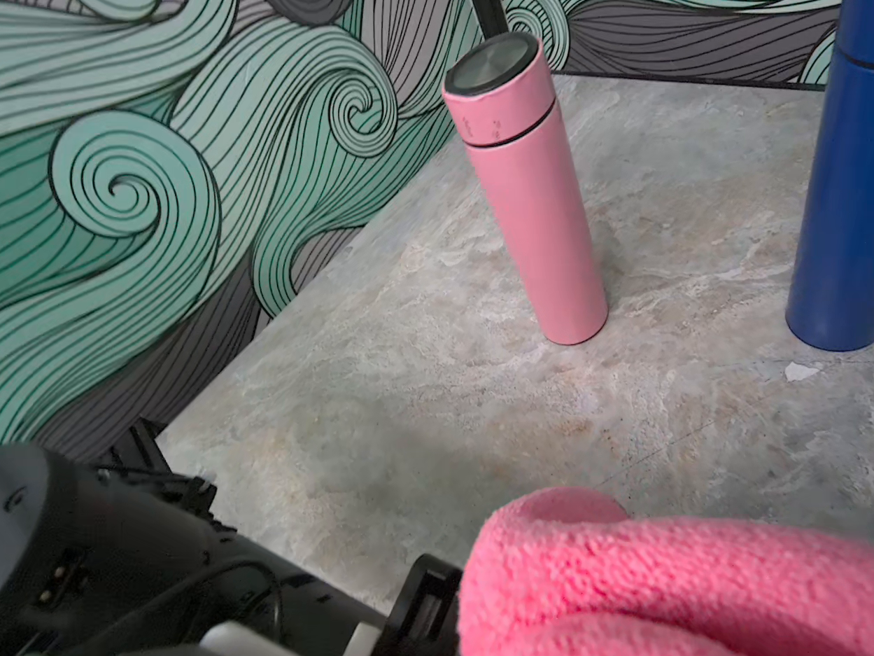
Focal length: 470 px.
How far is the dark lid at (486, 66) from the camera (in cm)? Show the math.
Real span ≈ 5.7 cm
Endpoints: (446, 90), (534, 38)
Apparent span = √((534 - 446)² + (90 - 38)²) = 102 px
Depth = focal length × real span / apparent span = 470 × 5.7 / 102 = 26.3 cm
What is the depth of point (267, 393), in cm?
55.0
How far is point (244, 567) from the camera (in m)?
0.160
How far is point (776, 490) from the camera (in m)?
0.312
